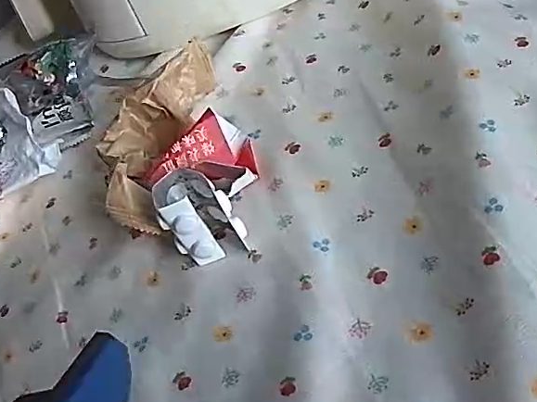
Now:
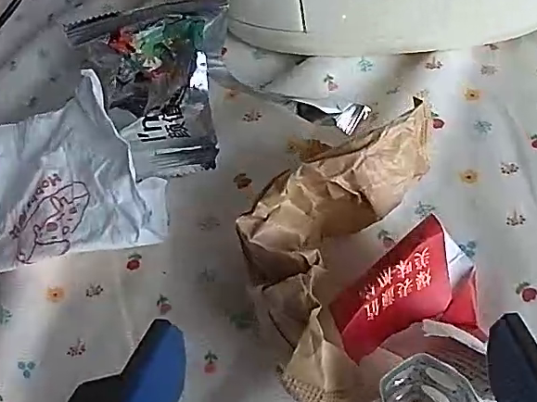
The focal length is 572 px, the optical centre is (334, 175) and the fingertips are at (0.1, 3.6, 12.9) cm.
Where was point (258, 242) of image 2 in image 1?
[110, 154]
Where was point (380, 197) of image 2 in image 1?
[178, 109]
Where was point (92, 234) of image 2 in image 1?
[17, 184]
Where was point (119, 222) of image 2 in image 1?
[29, 167]
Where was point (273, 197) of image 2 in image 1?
[116, 126]
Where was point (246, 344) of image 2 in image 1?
[113, 225]
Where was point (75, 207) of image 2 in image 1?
[7, 173]
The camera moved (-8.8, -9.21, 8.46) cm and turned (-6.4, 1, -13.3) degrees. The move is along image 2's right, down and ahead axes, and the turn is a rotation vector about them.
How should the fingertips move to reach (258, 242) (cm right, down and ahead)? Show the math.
Match in image 1: (110, 154)
Lens distortion: significant, but it mostly cancels in the depth
With the camera's turn undone = (110, 154) rotated by (6.4, -1, 13.3) degrees = (113, 36)
Shift in y = 36 - 242 = -206 px
Pixels from centre = 36 - 175 = -139 px
Depth = (focal length × move down - pixels from centre × move ahead) / shift = (572 × (-9.21) - (-139) × 8.46) / (-206) = (-5268.12 - (-1175.94)) / (-206) = -4092.18 / (-206) = 19.9 cm
Right of the camera = (x - centre x) × depth / focal length = (258 - 334) × 19.9 / 572 = -2.6 cm
Down from the camera = (y - centre y) × depth / focal length = (242 - 175) × 19.9 / 572 = 2.3 cm
From the fingertips = (right, down, depth) - fingertips = (-2.6, 2.3, 19.9) - (0.1, 3.6, 12.9) = (-2.7, -1.3, 7.0) cm
Between the fingers? no
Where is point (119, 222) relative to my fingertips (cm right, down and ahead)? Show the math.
Match in image 1: (29, 167)
Lens distortion: significant, but it mostly cancels in the depth
With the camera's turn undone = (29, 167) rotated by (6.4, -1, 13.3) degrees = (29, 30)
Shift in y = 30 - 222 = -192 px
Pixels from centre = 30 - 175 = -145 px
Depth = (focal length × move down - pixels from centre × move ahead) / shift = (572 × (-9.21) - (-145) × 8.46) / (-192) = (-5268.12 - (-1226.7)) / (-192) = -4041.42 / (-192) = 21.0 cm
Right of the camera ≈ -8.3 cm
Down from the camera ≈ 1.8 cm
From the fingertips = (right, down, depth) - fingertips = (-8.3, 1.8, 21.0) - (0.1, 3.6, 12.9) = (-8.4, -1.8, 8.1) cm
Between the fingers? no
